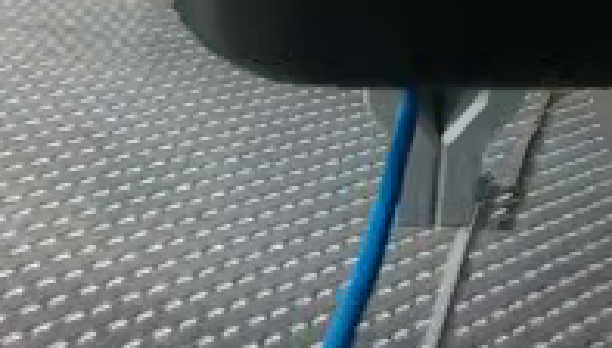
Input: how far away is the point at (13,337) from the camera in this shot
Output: ~0.420 m.
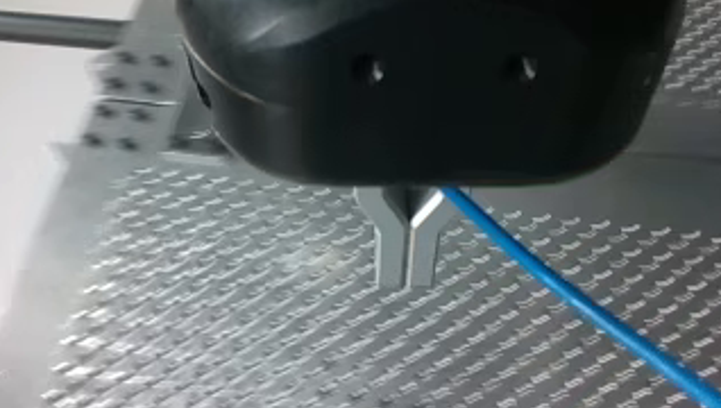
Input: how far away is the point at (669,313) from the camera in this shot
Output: ~0.447 m.
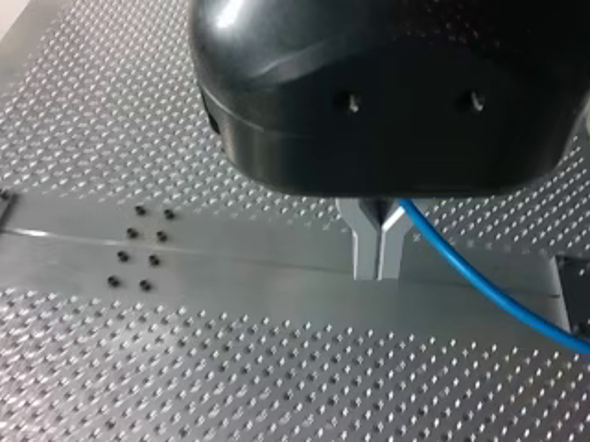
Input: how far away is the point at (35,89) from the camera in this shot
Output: ~0.722 m.
